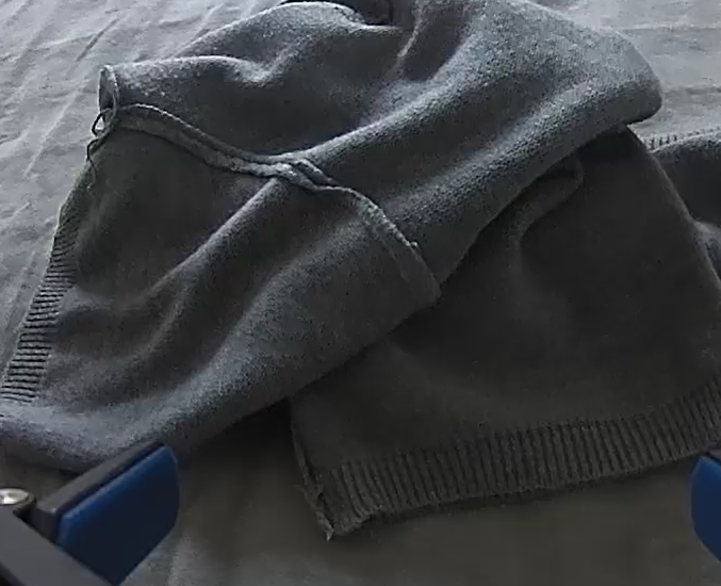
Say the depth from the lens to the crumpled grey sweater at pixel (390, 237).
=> 235 mm
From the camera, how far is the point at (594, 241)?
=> 255 mm
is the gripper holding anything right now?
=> No, the jaws are open and nothing is gripped between them.
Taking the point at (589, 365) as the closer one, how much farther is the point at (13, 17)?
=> 272 mm
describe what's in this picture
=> A crumpled grey knitted garment with ribbed edges and visible seams lies on a wrinkled pale grey fabric surface, with blue-tipped gripper fingers at the lower corners.
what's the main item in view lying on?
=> wrinkled pale grey fabric, like a bedsheet
